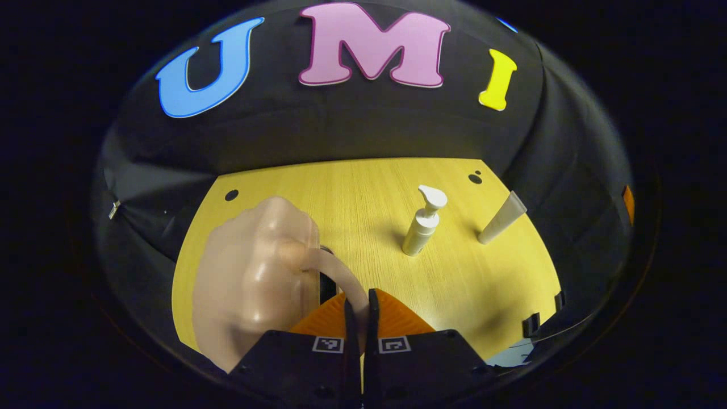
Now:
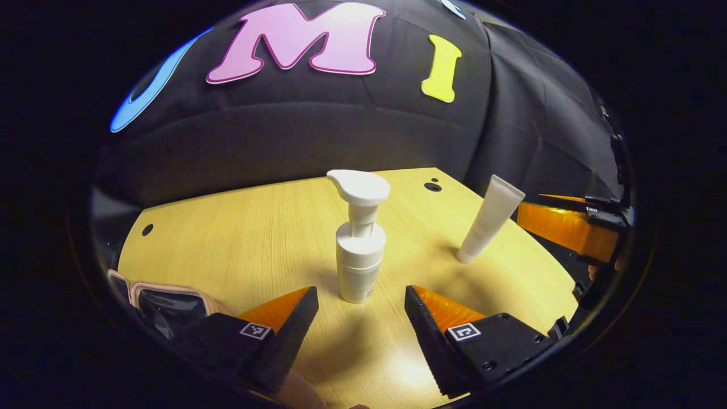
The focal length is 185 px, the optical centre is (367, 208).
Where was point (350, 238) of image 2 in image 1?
[423, 218]
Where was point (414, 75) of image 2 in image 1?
[473, 86]
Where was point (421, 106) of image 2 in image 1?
[477, 113]
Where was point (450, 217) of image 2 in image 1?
[481, 207]
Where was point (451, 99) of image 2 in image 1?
[502, 107]
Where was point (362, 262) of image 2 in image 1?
[426, 231]
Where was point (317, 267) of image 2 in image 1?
[390, 228]
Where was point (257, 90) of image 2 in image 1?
[346, 94]
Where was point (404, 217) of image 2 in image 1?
[449, 202]
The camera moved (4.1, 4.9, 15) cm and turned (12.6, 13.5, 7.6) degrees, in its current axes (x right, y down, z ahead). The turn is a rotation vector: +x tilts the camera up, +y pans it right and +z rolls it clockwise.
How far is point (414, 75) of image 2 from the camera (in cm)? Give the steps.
In image 1: (473, 86)
Lens distortion: too large to triangulate
Depth by eye ≈ 33.9 cm
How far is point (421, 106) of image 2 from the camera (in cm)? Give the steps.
In image 1: (477, 113)
Lens distortion: too large to triangulate
Depth by eye ≈ 42.2 cm
